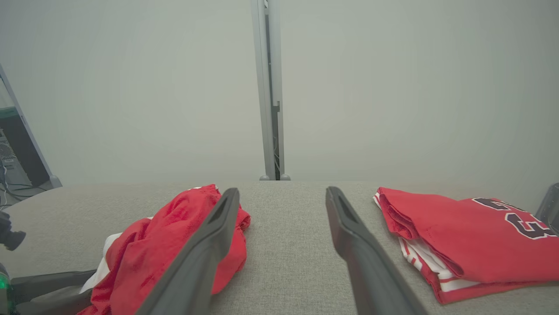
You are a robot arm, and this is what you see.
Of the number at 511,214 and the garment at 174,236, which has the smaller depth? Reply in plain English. I'd say the garment.
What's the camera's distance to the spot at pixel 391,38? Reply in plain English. About 585 millimeters.
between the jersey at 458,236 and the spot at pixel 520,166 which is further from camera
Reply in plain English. It would be the spot at pixel 520,166.
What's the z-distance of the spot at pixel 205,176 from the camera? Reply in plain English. 832 millimeters or so.
